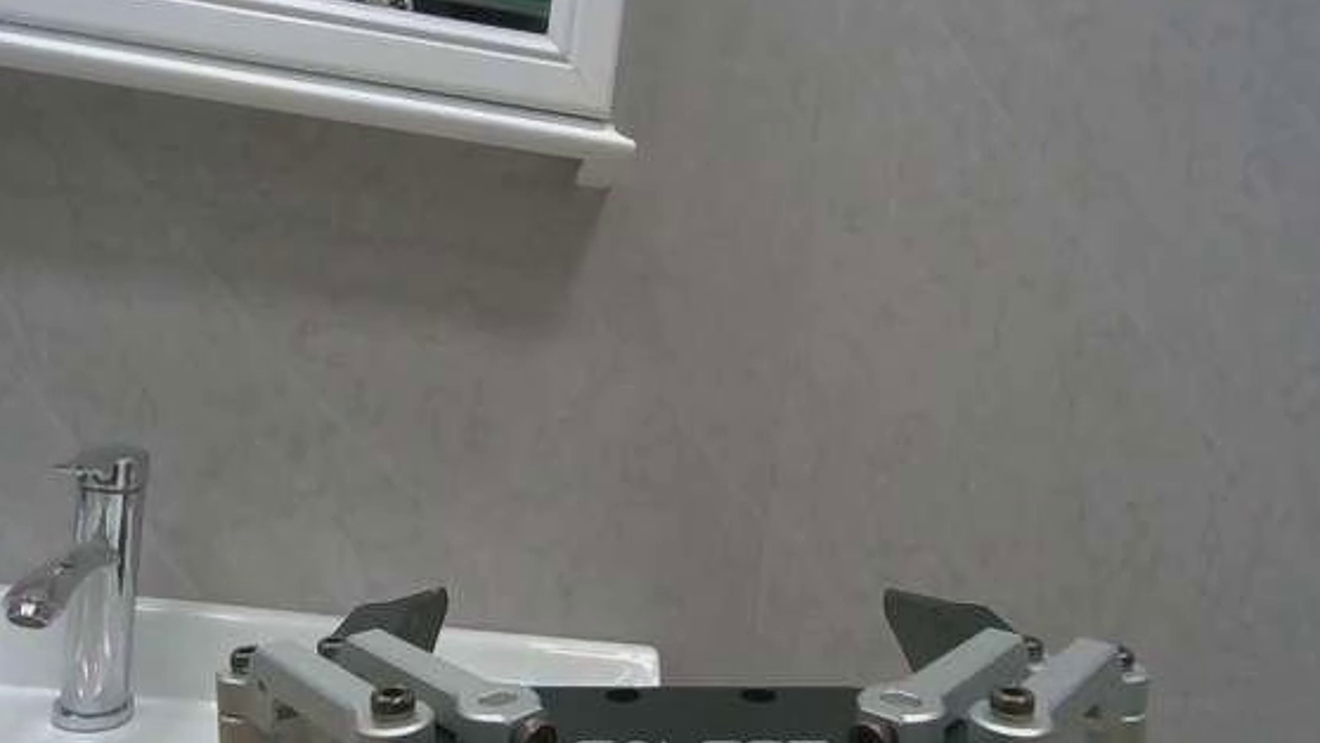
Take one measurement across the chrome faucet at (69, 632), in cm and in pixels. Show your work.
True size ≈ 18.8 cm
Edge pixels: (64, 727), (80, 458)
Apparent size = √((80 − 64)² + (727 − 458)²) = 269 px
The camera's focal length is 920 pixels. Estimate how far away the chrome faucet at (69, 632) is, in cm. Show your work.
Distance from the camera = focal length × true size / apparent size = 920 × 18.8 / 269 = 64.3 cm
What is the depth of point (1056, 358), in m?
0.790
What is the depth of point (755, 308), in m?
0.756
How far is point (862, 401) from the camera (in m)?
0.772
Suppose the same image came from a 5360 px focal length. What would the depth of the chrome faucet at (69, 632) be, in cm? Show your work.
Distance from the camera = focal length × true size / apparent size = 5360 × 18.8 / 269 = 374.6 cm
